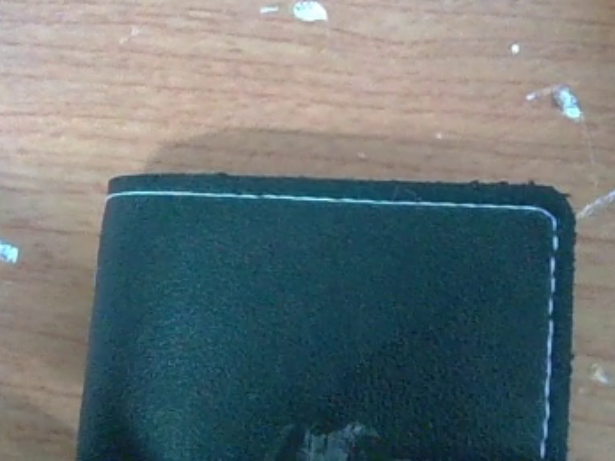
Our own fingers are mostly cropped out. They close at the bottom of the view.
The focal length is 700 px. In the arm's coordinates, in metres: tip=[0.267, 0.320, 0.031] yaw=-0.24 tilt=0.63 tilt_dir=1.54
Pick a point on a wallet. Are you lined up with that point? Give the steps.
Wallet: pixel (266, 304)
Where the gripper would land if lowered vertically: (355, 428)
Error right in the picture ≈ -0.011 m
Error up in the picture ≈ 0.021 m
Picture right, in the arm's axes = (cos(yaw), sin(yaw)) = (cos(-0.24), sin(-0.24)) = (0.971, -0.238)
Picture up, in the arm's axes = (-sin(yaw), cos(yaw)) = (0.238, 0.971)
Move = error right · picture right + error up · picture up = -0.011 · (0.971, -0.238) + 0.021 · (0.238, 0.971) = (-0.006, 0.023) m
New position = tip + move = (0.267, 0.320) + (-0.006, 0.023) = (0.261, 0.343) m
Distance to move = √((-0.006)² + 0.023²) = 0.024 m
Lined up (within 0.02 m)? 0.024 ≥ 0.02, so no
